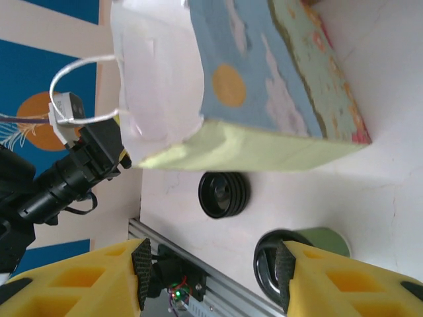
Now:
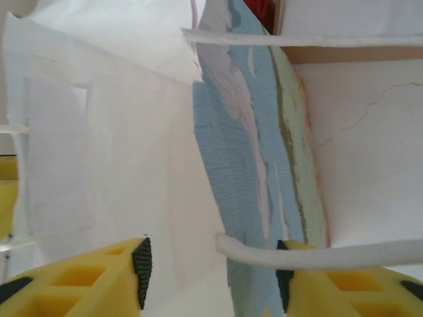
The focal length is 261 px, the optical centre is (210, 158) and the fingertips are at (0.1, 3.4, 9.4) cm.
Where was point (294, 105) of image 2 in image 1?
[291, 14]
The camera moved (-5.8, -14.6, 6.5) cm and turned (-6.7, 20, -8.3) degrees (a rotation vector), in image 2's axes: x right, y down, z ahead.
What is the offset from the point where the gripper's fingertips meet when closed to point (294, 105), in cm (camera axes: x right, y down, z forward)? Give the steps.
Same point in image 1: (291, 14)
Lens distortion: small
Corrected for the turn = (291, 14) rotated by (6.7, -20, 8.3) degrees = (222, -11)
Shift in y = -11 - 105 = -116 px
Pixels from centre = -11 - 158 = -169 px
Depth = (focal length * move down - pixels from centre * move ahead) / shift = (261 * (-14.6) - (-169) * 6.5) / (-116) = (-3810.6 - (-1098.5)) / (-116) = -2712.1 / (-116) = 23.4 cm
Right of the camera = (x - centre x) * depth / focal length = (294 - 210) * 23.4 / 261 = 7.5 cm
Down from the camera = (y - centre y) * depth / focal length = (105 - 158) * 23.4 / 261 = -4.8 cm
Offset = (right, down, depth) - fingertips = (7.5, -4.8, 23.4) - (0.1, 3.4, 9.4) = (7.4, -8.2, 14.0) cm
Between the fingers? no
